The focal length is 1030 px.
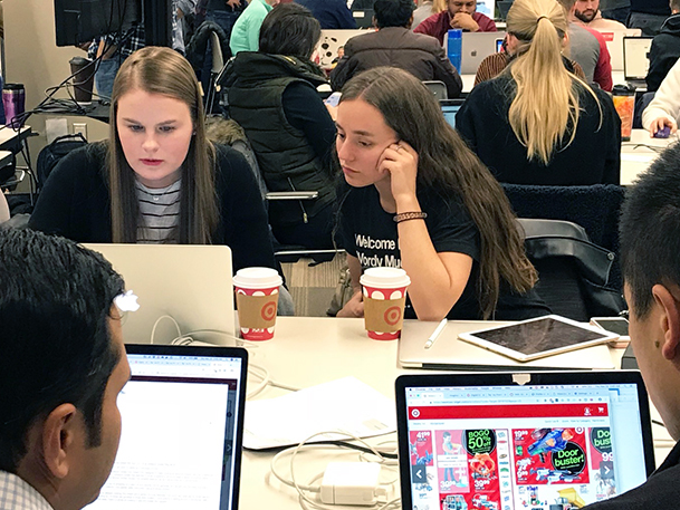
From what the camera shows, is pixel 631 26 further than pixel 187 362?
Yes

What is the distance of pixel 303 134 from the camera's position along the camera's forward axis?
4250 millimetres

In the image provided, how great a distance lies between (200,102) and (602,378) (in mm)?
1402

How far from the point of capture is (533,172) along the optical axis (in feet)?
11.5

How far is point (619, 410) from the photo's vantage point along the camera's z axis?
1.48 m

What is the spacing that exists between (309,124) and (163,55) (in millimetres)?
1730

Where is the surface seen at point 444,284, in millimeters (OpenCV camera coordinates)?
(240, 66, 2360)

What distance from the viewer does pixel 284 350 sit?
2187mm

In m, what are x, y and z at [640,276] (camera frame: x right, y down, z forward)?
(0.30, 0.02, 1.04)

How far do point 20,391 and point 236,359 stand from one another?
2.10ft

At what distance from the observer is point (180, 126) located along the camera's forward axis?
2.44 m

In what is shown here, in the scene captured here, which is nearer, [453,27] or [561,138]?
[561,138]

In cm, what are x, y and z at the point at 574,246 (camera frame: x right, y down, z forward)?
(57, -2, 251)

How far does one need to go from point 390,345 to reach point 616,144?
1661mm

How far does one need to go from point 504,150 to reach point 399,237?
119 cm

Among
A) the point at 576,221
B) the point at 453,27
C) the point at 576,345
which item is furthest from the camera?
the point at 453,27

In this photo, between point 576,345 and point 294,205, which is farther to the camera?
point 294,205

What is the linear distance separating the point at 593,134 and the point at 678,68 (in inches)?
50.3

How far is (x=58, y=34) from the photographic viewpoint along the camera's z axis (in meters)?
2.62

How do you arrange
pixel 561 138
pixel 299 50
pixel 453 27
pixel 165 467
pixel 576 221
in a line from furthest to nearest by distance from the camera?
pixel 453 27 > pixel 299 50 > pixel 561 138 > pixel 576 221 > pixel 165 467

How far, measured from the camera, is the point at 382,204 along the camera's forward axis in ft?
8.33

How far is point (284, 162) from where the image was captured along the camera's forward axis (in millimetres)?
4235

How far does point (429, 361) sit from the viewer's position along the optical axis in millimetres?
2121
